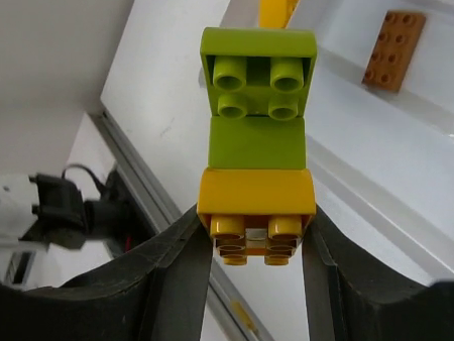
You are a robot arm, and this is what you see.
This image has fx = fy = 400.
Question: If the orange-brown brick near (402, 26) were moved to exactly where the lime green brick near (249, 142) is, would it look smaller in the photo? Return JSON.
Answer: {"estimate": "no"}

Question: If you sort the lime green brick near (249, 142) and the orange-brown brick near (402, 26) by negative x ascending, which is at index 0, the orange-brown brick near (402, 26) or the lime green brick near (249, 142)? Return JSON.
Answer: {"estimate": "the orange-brown brick"}

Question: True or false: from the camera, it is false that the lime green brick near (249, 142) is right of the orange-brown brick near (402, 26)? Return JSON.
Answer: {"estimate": "true"}

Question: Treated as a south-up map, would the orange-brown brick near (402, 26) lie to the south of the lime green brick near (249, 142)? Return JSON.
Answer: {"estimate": "yes"}

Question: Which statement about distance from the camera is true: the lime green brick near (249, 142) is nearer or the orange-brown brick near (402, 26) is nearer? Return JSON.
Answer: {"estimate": "the lime green brick is nearer"}

